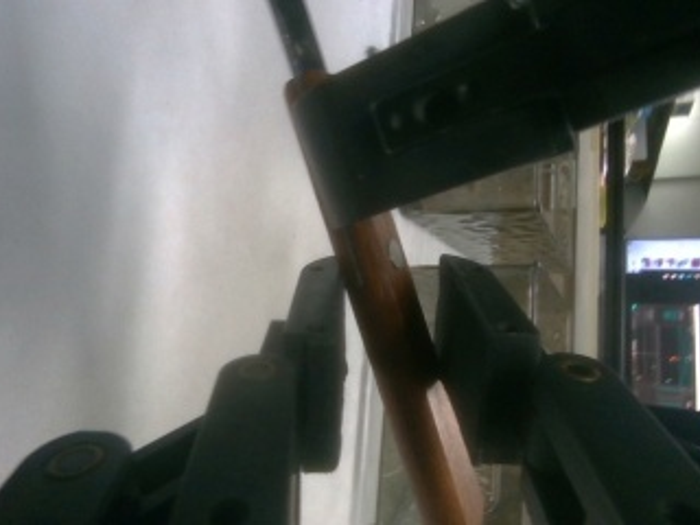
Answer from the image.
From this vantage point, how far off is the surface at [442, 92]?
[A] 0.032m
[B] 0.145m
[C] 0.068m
[C]
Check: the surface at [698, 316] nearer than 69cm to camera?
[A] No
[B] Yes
[A]
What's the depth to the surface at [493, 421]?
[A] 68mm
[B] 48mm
[A]
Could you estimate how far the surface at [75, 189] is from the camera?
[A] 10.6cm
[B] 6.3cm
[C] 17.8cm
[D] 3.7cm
[A]
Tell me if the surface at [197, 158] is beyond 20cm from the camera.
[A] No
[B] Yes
[A]
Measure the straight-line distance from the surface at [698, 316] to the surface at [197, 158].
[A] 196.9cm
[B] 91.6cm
[A]
